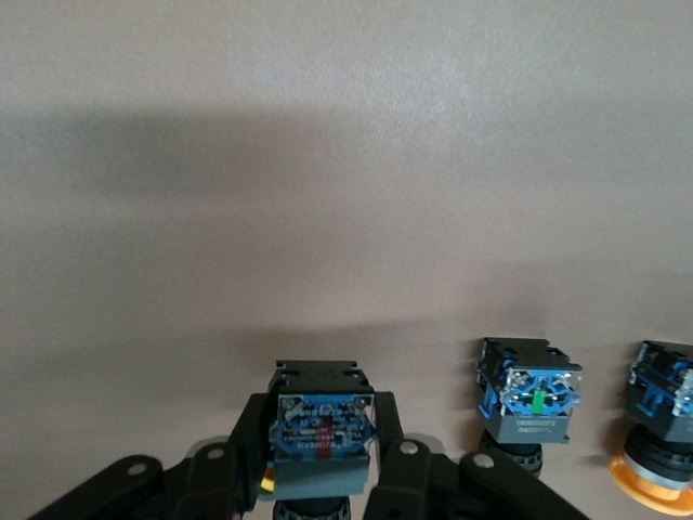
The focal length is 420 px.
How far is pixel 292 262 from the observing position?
0.174m

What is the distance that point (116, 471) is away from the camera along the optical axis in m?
0.106

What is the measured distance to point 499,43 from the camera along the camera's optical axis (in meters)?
0.155

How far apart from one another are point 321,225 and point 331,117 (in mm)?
42

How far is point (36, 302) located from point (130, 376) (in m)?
0.048

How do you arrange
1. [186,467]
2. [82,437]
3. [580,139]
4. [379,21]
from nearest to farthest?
[186,467] → [379,21] → [580,139] → [82,437]

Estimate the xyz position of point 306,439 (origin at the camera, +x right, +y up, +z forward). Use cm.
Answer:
(-1.4, -5.9, 13.9)

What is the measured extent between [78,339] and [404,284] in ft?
0.462

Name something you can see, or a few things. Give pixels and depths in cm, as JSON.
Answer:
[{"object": "yellow cap", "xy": [645, 489], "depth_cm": 20.5}]

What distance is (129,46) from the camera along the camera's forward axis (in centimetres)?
14.3

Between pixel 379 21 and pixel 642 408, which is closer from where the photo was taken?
pixel 379 21

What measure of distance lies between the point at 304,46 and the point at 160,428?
0.177 m

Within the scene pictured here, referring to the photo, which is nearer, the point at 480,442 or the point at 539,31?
the point at 539,31

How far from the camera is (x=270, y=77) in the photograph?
15.1 centimetres

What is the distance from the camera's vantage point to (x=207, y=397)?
19.1 centimetres

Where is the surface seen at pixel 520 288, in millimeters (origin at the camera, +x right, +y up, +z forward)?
(77, -12, 189)

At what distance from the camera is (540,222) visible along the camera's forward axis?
0.180m

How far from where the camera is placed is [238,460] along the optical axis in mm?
116
